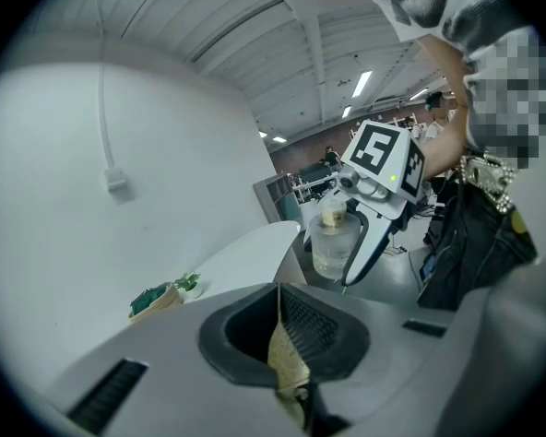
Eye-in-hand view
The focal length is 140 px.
**Question:** Of the spot at (161, 165) and the small container at (332, 244), which lies nearer to the camera? It may not be in the frame, in which case answer 'skip'.
**Answer:** The small container at (332, 244), I think.

**Question:** Estimate how far the spot at (329, 102) lies from the spot at (188, 225) in the physical scene. Roughly is fine.
**Answer:** About 4.9 meters apart.

